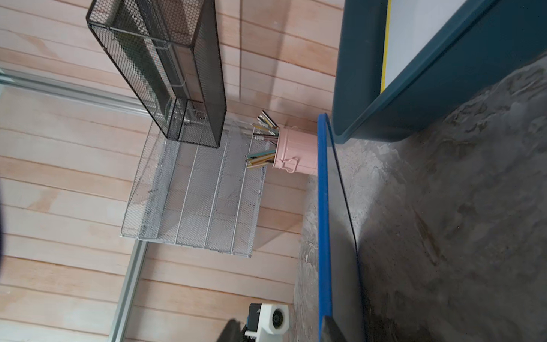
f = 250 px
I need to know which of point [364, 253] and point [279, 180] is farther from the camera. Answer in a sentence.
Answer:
Comparing point [364, 253] with point [279, 180], the object at greater depth is point [279, 180].
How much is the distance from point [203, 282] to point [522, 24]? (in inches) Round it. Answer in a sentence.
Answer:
The straight-line distance between point [203, 282] and point [522, 24] is 29 in.
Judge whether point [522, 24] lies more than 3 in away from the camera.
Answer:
Yes
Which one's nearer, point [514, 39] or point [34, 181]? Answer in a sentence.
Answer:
Comparing how far point [514, 39] and point [34, 181] are from the camera, the nearer is point [514, 39].
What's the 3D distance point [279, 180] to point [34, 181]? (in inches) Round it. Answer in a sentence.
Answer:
The distance from point [279, 180] to point [34, 181] is 26 in.
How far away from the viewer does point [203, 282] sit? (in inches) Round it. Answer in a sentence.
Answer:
From the lens, point [203, 282] is about 27 in away.
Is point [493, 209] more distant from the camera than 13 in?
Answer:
No
